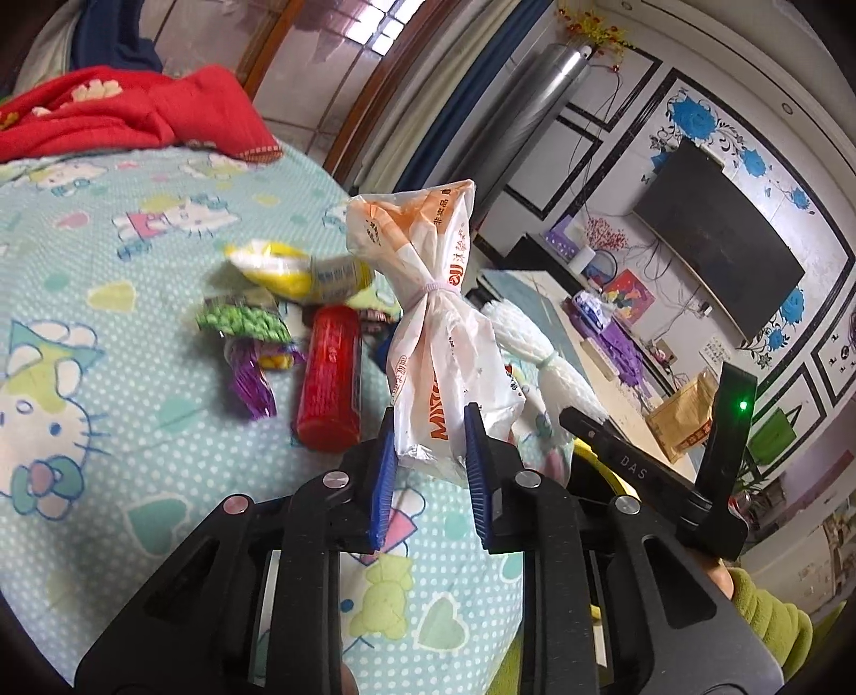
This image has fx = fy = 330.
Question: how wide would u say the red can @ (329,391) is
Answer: I'd say 3.1 cm.

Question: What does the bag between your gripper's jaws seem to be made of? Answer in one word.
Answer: Plastic

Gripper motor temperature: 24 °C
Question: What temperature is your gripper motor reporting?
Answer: 24 °C

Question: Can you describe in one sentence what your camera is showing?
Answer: My gripper is holding up a tied bag above a bed with a patterned sheet and several small items on it, with a wall-mounted TV in the background.

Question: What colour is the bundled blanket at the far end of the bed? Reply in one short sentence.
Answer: The blanket is mostly red.

